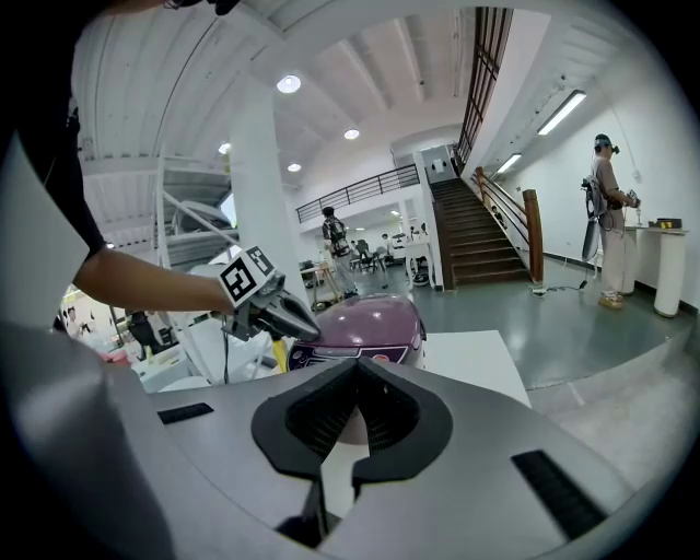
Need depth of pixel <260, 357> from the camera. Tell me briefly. In camera coordinates, pixel <260, 357> has a depth of 0.94 m.
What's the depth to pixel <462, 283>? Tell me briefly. The estimated depth of pixel <462, 283> from the camera is 2.33 m.
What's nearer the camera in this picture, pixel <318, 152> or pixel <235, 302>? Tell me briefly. Of pixel <318, 152> and pixel <235, 302>, the one in front from the camera's view is pixel <235, 302>.
